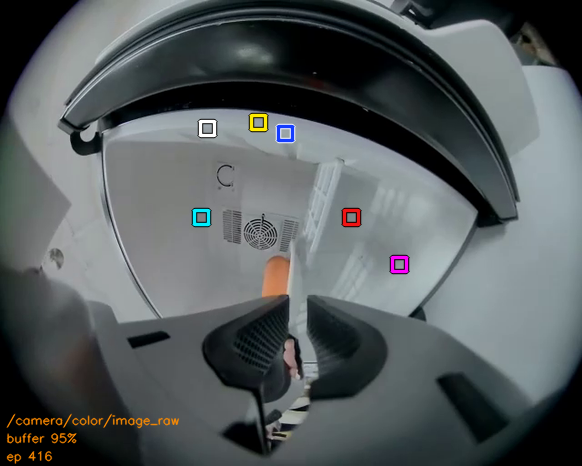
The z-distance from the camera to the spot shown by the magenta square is 19.7 cm.
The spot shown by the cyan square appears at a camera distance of 29.4 cm.
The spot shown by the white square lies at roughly 6.7 cm from the camera.
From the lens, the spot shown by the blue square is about 6.7 cm away.
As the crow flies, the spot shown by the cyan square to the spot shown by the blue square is 31.5 cm.
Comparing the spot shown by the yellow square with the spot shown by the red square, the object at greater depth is the spot shown by the red square.
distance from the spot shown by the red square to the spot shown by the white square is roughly 30.5 cm
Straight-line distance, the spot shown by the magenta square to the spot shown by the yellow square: 26.8 cm.
